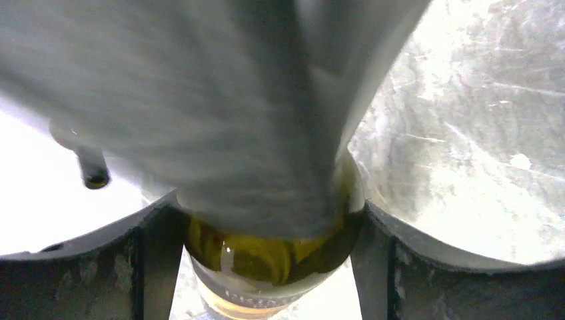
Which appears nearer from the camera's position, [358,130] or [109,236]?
[109,236]

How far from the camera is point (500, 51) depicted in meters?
0.202

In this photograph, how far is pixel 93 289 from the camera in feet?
0.224

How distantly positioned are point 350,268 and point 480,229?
120 mm

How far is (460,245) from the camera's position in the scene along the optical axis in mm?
218

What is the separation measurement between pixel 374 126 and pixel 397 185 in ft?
0.186

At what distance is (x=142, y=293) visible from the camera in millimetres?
92

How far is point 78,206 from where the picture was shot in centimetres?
53.5

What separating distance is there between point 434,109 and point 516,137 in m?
0.058

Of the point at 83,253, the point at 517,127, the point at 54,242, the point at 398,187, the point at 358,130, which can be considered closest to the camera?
the point at 83,253

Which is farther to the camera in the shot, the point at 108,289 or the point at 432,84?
the point at 432,84

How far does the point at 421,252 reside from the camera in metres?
0.072

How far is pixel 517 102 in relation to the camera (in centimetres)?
19.5

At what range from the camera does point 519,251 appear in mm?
194

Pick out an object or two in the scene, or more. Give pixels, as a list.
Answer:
- wine bottle (266,257)

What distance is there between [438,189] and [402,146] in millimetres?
45

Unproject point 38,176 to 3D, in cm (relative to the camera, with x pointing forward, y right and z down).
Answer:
(49.0, -41.9, 2.5)

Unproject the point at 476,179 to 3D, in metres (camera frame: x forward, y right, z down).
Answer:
(0.211, 0.144, 0.013)
